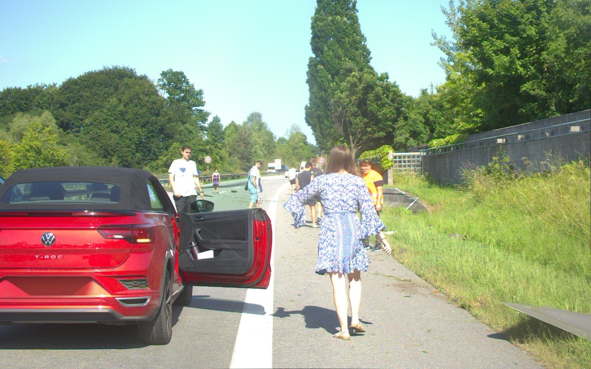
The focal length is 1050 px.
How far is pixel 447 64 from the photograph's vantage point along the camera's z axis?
1761 inches

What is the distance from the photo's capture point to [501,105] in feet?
116

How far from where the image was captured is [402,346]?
912cm

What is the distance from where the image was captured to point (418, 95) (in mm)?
56202

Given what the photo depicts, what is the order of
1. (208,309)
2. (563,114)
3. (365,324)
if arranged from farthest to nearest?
(563,114) → (208,309) → (365,324)

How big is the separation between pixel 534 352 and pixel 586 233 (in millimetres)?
9471

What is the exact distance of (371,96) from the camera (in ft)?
184

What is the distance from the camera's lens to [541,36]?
1221 inches

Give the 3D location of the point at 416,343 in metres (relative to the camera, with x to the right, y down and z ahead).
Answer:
(1.07, 1.42, 9.27)

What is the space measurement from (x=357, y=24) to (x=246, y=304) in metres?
55.1

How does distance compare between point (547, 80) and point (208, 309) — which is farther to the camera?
point (547, 80)

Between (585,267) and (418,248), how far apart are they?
3.71m

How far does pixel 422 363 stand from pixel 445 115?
150ft

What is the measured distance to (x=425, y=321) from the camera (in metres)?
10.5

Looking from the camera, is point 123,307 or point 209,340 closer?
point 123,307

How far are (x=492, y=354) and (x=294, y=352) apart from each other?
1.64 meters

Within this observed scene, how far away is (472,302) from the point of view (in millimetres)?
11602

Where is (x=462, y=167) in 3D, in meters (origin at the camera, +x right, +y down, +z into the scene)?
(6.44, -0.52, 40.24)

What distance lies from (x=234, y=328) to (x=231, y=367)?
6.76 feet

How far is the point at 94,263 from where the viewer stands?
833cm

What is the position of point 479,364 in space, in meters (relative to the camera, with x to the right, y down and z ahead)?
(1.45, 1.43, 8.25)

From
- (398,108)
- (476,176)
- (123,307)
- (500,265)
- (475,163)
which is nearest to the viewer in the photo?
(123,307)

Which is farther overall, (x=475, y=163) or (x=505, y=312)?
(x=475, y=163)
